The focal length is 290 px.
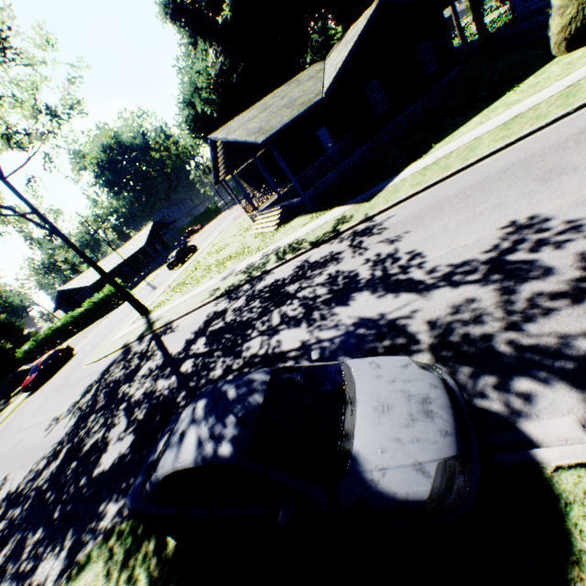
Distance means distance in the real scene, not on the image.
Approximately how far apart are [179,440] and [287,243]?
37.6ft

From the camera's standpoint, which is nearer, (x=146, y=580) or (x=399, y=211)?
(x=146, y=580)

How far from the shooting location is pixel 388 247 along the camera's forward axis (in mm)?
8227

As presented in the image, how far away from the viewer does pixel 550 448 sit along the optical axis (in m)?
2.89

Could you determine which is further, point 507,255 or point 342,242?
point 342,242

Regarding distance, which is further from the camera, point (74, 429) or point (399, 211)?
point (74, 429)

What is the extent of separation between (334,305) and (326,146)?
51.7 ft

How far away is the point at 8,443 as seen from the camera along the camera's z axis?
1645 cm

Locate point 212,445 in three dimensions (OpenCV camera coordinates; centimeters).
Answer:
(-95, 180, 346)

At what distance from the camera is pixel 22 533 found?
7766 millimetres

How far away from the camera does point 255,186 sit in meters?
35.0

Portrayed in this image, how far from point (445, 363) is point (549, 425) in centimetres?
140

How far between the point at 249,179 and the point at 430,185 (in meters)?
26.4

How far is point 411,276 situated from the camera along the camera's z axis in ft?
21.6

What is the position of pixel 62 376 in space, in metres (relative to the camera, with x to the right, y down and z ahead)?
(-18.08, 6.58, 23.00)

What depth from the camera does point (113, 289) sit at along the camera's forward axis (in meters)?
40.2

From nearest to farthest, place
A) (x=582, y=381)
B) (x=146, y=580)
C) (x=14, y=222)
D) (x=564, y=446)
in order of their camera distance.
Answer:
(x=564, y=446) → (x=582, y=381) → (x=146, y=580) → (x=14, y=222)

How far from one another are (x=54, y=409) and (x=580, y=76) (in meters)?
27.1

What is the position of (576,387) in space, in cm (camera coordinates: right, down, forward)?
(314, 105, 324)

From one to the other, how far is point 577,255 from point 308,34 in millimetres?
44498

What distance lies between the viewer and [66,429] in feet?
40.6

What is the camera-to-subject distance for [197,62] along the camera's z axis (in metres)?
32.0

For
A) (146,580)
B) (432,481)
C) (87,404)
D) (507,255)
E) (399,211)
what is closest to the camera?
(432,481)
